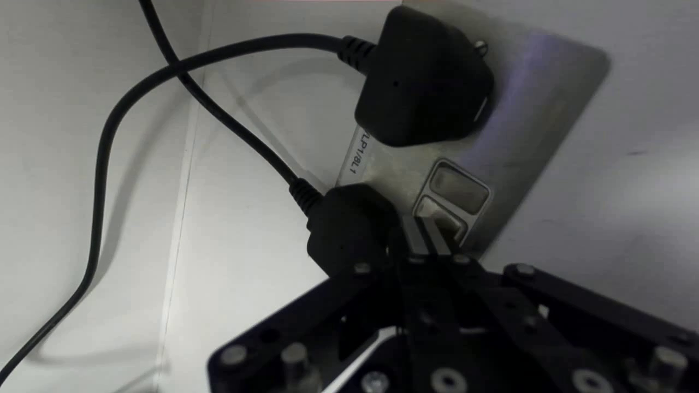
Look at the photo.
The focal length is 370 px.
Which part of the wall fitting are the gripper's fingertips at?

The lower rocker switch

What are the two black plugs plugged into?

A metal socket plate

Let me know the depth of the metal double socket plate @ (546, 103).

Around 5.2in

i need the depth for point (137, 327)

Around 15.9in

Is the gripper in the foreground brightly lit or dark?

Dark

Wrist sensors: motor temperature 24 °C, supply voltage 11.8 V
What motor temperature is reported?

24 °C

